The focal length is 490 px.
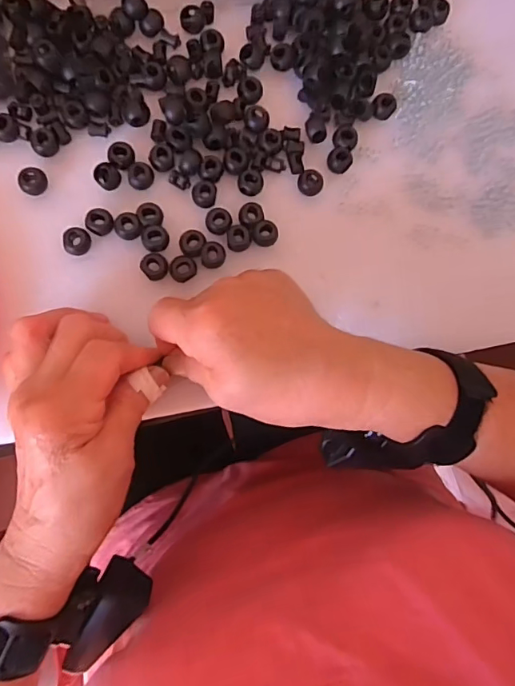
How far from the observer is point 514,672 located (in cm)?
20.1

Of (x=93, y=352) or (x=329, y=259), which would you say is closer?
(x=93, y=352)

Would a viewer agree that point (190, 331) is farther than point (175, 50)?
No

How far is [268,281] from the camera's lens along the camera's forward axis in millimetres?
270

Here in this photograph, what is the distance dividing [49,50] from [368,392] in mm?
300

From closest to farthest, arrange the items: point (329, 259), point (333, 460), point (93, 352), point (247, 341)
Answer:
point (247, 341) < point (93, 352) < point (333, 460) < point (329, 259)

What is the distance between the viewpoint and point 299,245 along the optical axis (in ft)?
1.133

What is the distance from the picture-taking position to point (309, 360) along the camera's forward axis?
0.244 metres

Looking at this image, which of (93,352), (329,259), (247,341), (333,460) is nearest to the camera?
(247,341)

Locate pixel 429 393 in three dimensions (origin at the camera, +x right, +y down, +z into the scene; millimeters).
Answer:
(90, 27, 257)

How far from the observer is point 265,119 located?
34.3 centimetres

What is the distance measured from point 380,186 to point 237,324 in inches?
7.09

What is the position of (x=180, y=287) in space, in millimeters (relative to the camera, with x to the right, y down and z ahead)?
(-51, -37, 325)

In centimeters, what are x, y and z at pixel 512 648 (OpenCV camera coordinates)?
(10.9, 13.1, 20.9)

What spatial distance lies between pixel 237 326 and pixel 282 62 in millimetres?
222

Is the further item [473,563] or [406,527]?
[406,527]

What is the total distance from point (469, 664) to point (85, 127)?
1.219ft

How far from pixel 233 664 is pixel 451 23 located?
452mm

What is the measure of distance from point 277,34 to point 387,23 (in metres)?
0.082

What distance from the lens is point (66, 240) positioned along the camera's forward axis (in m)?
0.315

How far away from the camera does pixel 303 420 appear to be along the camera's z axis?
0.250m

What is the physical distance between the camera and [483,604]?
230 mm

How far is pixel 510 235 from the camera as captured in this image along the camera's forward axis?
0.358 m
